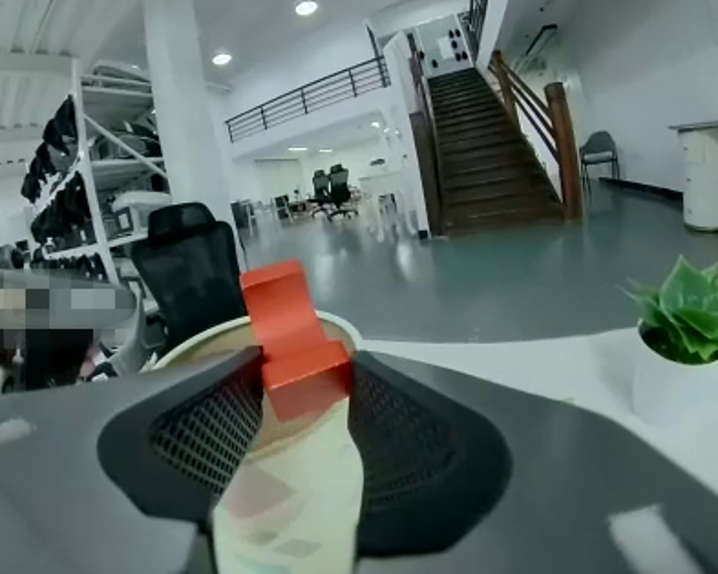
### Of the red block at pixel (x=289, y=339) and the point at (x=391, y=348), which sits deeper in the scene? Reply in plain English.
Checking the red block at pixel (x=289, y=339) against the point at (x=391, y=348), the farther from the camera turns out to be the point at (x=391, y=348).

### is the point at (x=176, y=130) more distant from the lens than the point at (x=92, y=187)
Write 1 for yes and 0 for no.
1

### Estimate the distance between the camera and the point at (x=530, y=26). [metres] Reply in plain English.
Seen from the camera, the point at (x=530, y=26) lies at a depth of 2.29 metres.

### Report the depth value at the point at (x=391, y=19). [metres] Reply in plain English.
The estimated depth of the point at (x=391, y=19) from the camera is 4.02 metres.

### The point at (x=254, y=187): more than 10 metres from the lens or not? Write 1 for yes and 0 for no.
0

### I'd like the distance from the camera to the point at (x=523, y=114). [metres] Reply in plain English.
Measured from the camera, the point at (x=523, y=114) is 2.96 metres away.

